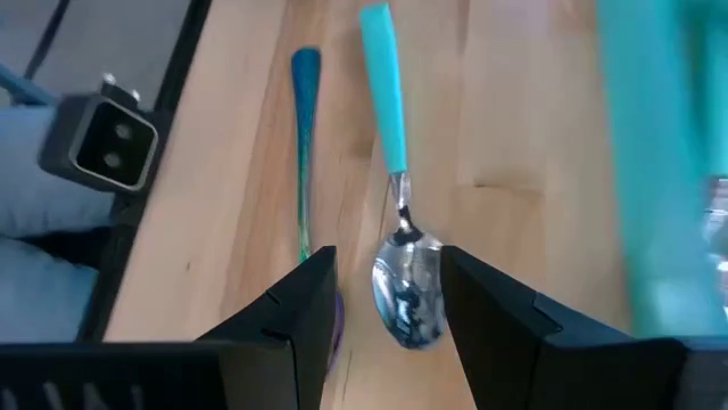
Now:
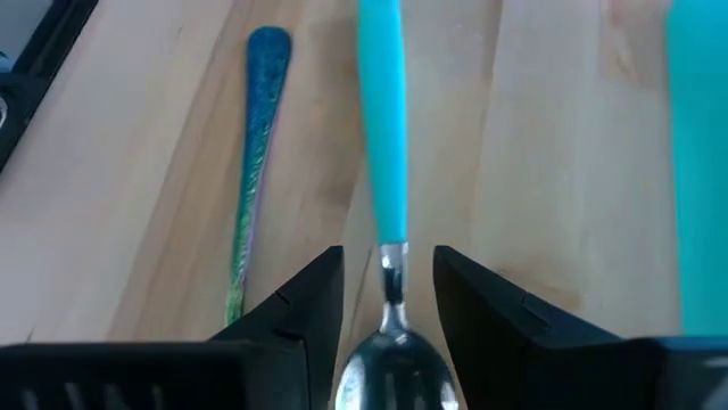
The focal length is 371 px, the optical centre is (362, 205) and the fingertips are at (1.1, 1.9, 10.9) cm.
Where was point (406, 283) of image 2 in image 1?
[411, 199]
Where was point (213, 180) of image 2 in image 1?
[281, 156]
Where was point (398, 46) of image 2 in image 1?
[391, 47]
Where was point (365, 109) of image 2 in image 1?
[373, 89]
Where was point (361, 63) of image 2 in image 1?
[366, 62]
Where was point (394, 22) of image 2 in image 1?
[386, 31]
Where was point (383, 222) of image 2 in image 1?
[390, 163]
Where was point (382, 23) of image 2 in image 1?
[378, 33]
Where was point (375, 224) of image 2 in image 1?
[385, 165]
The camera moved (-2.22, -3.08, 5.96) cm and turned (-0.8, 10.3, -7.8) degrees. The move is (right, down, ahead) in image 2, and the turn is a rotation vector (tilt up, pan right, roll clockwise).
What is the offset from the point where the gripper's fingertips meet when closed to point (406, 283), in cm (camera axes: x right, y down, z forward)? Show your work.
Match in image 1: (411, 199)
Lens distortion: small
Corrected for the turn = (411, 199) rotated by (0.8, -10.3, 7.8) degrees = (345, 196)
Parallax in y = 196 - 283 = -87 px
Pixels from centre = 196 - 205 = -9 px
Depth = (focal length * move down - pixels from centre * move ahead) / parallax = (371 * (-3.08) - (-9) * 5.96) / (-87) = (-1142.68 - (-53.64)) / (-87) = -1089.04 / (-87) = 12.5 cm
Right of the camera = (x - centre x) * depth / focal length = (406 - 362) * 12.5 / 371 = 1.5 cm
Down from the camera = (y - centre y) * depth / focal length = (283 - 205) * 12.5 / 371 = 2.6 cm
Offset = (right, down, depth) - fingertips = (1.5, 2.6, 12.5) - (1.1, 1.9, 10.9) = (0.4, 0.7, 1.6) cm
Between the fingers? maybe
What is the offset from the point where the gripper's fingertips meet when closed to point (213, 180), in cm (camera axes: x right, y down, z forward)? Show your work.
Match in image 1: (281, 156)
Lens distortion: small
Corrected for the turn = (281, 156) rotated by (0.8, -10.3, 7.8) degrees = (216, 132)
Parallax in y = 132 - 180 = -48 px
Pixels from centre = 132 - 205 = -73 px
Depth = (focal length * move down - pixels from centre * move ahead) / parallax = (371 * (-3.08) - (-73) * 5.96) / (-48) = (-1142.68 - (-435.08)) / (-48) = -707.6 / (-48) = 14.7 cm
Right of the camera = (x - centre x) * depth / focal length = (213 - 362) * 14.7 / 371 = -5.9 cm
Down from the camera = (y - centre y) * depth / focal length = (180 - 205) * 14.7 / 371 = -1.0 cm
Offset = (right, down, depth) - fingertips = (-5.9, -1.0, 14.7) - (1.1, 1.9, 10.9) = (-7.0, -2.9, 3.8) cm
Between the fingers? no
